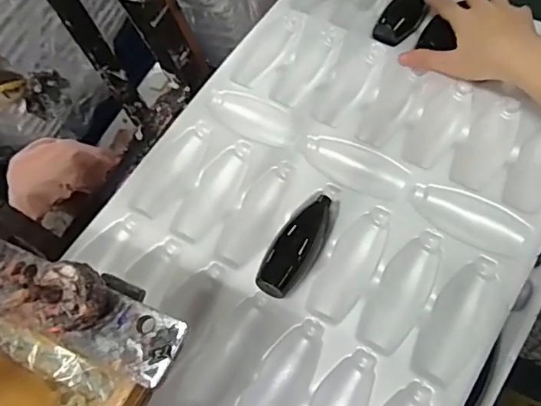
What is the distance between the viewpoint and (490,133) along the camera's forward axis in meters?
0.452

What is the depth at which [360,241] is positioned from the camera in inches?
17.03

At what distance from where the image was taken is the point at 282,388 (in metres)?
0.395

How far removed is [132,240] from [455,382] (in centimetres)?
31.6

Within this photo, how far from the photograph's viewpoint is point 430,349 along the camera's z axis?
14.77 inches

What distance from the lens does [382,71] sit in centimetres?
51.8

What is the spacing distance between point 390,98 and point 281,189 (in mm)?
146

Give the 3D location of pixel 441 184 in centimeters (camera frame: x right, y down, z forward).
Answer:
(15.5, -1.7, 43.7)

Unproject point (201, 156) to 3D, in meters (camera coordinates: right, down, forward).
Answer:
(-0.066, -0.045, 0.513)

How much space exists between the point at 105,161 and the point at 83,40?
0.435ft

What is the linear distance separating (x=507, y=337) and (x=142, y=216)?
0.349 metres

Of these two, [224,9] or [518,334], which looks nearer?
[518,334]

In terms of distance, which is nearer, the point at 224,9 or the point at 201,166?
the point at 201,166

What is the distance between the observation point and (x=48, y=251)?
0.521 m

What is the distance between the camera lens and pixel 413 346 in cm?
37.5

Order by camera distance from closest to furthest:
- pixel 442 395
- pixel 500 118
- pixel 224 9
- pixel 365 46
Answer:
pixel 442 395 → pixel 500 118 → pixel 365 46 → pixel 224 9

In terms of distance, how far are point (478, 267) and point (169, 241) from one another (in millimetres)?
276

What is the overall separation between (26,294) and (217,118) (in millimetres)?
340

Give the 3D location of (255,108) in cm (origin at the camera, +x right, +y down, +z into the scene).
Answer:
(-1.3, -9.4, 52.3)

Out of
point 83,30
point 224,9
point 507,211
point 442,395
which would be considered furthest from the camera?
point 224,9

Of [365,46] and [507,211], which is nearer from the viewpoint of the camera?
[507,211]

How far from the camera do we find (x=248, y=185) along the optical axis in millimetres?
486

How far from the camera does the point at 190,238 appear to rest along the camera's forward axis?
0.474 metres
